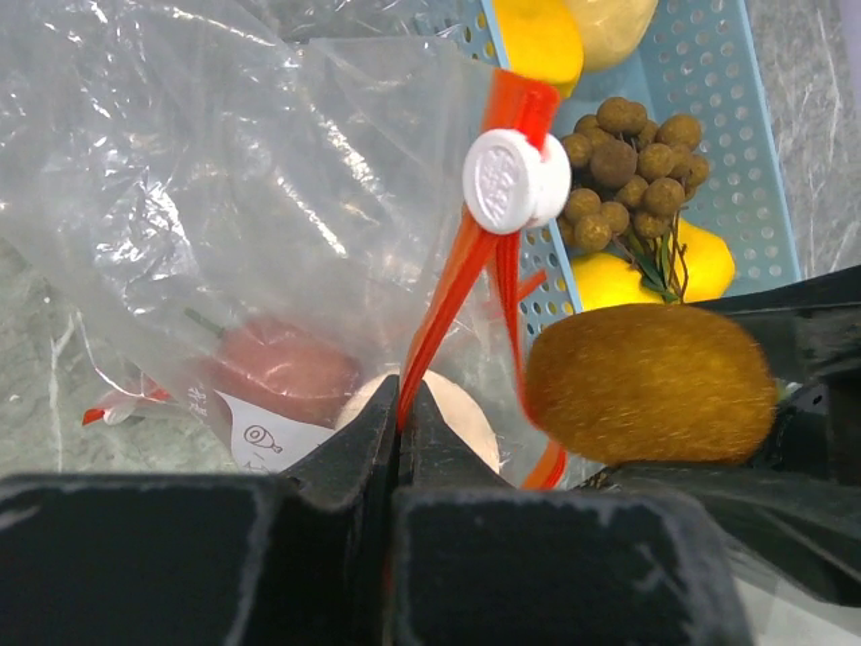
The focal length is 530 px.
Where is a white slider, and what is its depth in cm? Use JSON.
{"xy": [515, 185], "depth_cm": 8.6}
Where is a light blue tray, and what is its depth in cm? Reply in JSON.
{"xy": [692, 66], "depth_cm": 38.8}
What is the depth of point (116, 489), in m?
0.035
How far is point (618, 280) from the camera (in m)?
0.319
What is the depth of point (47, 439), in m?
0.256
